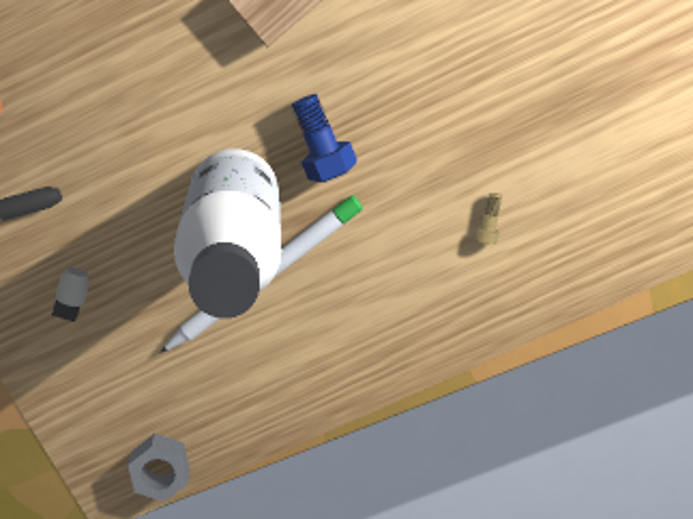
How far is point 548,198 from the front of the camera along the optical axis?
59.5cm

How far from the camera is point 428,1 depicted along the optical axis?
0.555 meters

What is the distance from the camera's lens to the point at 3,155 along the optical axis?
0.563m

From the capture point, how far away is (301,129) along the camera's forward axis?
1.830 ft

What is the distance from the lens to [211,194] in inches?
19.11

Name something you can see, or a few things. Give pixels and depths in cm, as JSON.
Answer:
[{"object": "bolt", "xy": [322, 142], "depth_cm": 55.4}, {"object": "plug", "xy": [71, 294], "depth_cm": 57.5}, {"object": "bottle", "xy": [230, 232], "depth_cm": 45.4}, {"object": "pen", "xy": [288, 258], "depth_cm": 58.3}]

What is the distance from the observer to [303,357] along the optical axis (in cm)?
61.5

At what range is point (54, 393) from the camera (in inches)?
24.04
